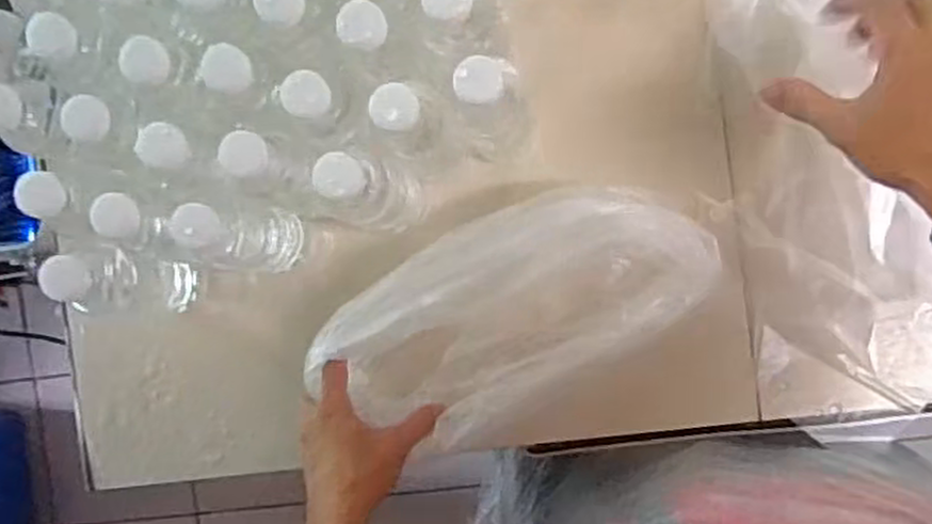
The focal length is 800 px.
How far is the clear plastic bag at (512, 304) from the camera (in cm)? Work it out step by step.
Opposite edges: (360, 417), (667, 204)
Real size ≈ 29.0 cm
Apparent size = sqrt((667 - 360)^2 + (417 - 204)^2) = 374 px
Depth = focal length * real size / apparent size = 800 * 29.0 / 374 = 62.0 cm
